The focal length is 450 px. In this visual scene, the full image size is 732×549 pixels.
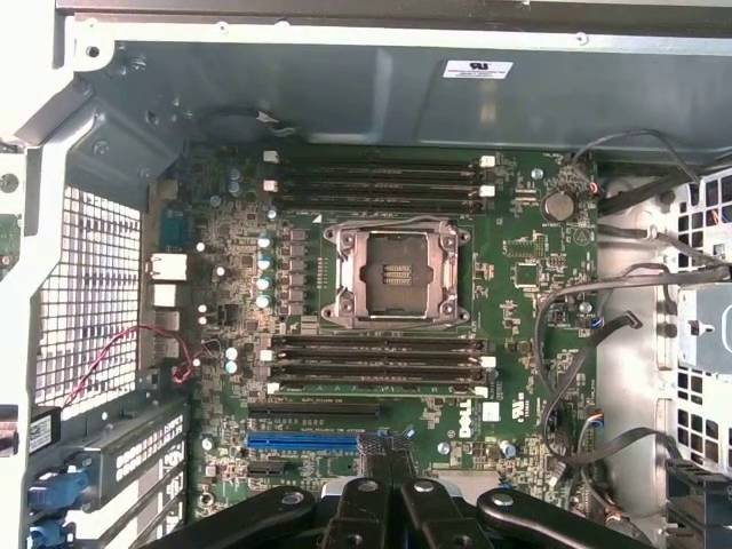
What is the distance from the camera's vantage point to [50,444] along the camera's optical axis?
0.185 m

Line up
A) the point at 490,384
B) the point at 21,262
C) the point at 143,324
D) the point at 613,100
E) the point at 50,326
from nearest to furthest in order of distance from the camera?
the point at 21,262, the point at 50,326, the point at 613,100, the point at 143,324, the point at 490,384

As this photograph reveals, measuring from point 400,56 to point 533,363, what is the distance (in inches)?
8.85

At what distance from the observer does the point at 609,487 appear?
326 mm

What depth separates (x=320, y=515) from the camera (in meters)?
0.100

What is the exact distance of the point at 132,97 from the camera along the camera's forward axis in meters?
0.215

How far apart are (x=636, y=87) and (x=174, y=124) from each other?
25.3 cm

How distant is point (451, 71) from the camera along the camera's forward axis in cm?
21.5

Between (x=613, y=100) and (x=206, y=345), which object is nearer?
(x=613, y=100)

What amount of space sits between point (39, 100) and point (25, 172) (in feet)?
0.105

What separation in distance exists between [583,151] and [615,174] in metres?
0.052

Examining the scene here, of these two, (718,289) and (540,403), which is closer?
(718,289)

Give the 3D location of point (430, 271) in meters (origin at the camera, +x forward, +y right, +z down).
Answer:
(0.319, 0.046, -0.006)

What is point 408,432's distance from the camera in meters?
0.319

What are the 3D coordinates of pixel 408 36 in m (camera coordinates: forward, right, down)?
(0.174, 0.017, -0.095)

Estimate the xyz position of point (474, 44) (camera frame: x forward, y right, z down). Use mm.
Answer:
(176, 43, -93)

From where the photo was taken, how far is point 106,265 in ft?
0.813

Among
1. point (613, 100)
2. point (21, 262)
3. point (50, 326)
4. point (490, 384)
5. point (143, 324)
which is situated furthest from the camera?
point (490, 384)

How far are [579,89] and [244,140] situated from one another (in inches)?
8.44

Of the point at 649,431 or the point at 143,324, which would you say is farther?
the point at 649,431

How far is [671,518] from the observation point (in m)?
0.283

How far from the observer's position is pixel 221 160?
0.324 m

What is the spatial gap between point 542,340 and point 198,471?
262mm
